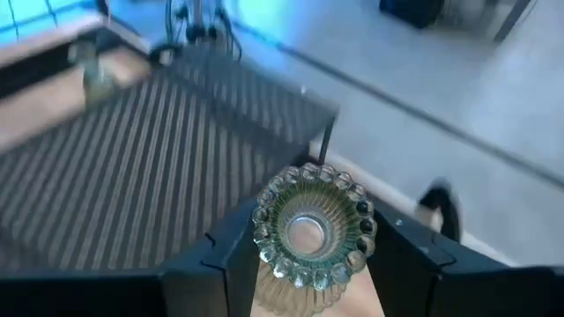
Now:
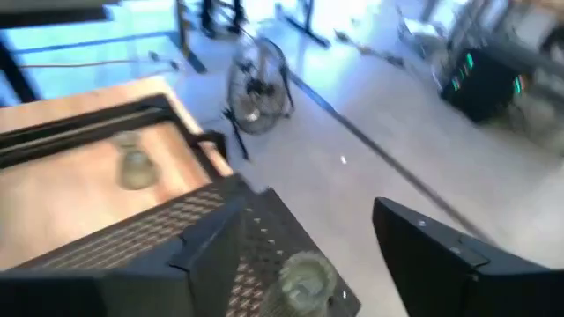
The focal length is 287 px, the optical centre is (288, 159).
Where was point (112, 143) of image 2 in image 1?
[66, 77]
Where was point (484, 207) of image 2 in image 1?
[439, 101]
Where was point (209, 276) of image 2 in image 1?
on the gripper
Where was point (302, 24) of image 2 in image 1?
out of view
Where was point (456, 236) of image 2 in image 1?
on the gripper
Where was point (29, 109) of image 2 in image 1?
out of view
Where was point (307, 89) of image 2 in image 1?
[251, 30]
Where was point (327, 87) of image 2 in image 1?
[270, 25]
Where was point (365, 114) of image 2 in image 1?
[314, 42]
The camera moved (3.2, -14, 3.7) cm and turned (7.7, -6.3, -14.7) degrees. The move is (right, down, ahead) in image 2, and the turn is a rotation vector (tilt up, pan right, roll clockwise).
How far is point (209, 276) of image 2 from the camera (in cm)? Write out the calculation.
In image 1: it moves with the camera, so can't triangulate
Estimated depth ≈ 6.8 cm
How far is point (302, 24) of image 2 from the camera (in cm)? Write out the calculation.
In image 1: out of view, so can't triangulate
Estimated depth ≈ 296.2 cm
